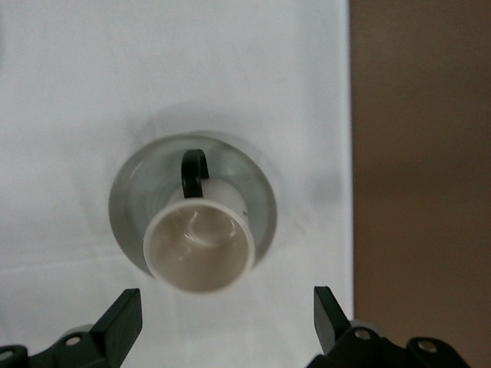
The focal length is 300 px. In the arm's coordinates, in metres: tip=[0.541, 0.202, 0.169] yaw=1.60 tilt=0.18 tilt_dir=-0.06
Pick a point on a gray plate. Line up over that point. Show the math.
Gray plate: pixel (129, 201)
Spot straight below the gripper: (238, 194)
Offset right in the image ≈ -0.122 m
Offset up in the image ≈ -0.007 m
Image right, in the arm's axes = (cos(yaw), sin(yaw)) = (cos(1.60), sin(1.60)) = (-0.029, 1.000)
Image up, in the arm's axes = (-sin(yaw), cos(yaw)) = (-1.000, -0.029)
Move = offset right · image right + offset up · image up = -0.122 · (-0.029, 1.000) + (-0.007) · (-1.000, -0.029) = (0.011, -0.122) m
New position = tip + move = (0.541, 0.202) + (0.011, -0.122) = (0.552, 0.080) m
Distance to move = √(0.011² + (-0.122)²) = 0.122 m
Lined up before moving (within 0.02 m)? 0.122 ≥ 0.02, so no
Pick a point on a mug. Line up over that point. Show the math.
Mug: pixel (199, 245)
Spot straight below the gripper: (238, 194)
Offset right in the image ≈ -0.045 m
Offset up in the image ≈ -0.058 m
Image right, in the arm's axes = (cos(yaw), sin(yaw)) = (cos(1.60), sin(1.60)) = (-0.029, 1.000)
Image up, in the arm's axes = (-sin(yaw), cos(yaw)) = (-1.000, -0.029)
Move = offset right · image right + offset up · image up = -0.045 · (-0.029, 1.000) + (-0.058) · (-1.000, -0.029) = (0.059, -0.043) m
New position = tip + move = (0.541, 0.202) + (0.059, -0.043) = (0.600, 0.159) m
Distance to move = √(0.059² + (-0.043)²) = 0.073 m
Lined up before moving (within 0.02 m)? 0.073 ≥ 0.02, so no
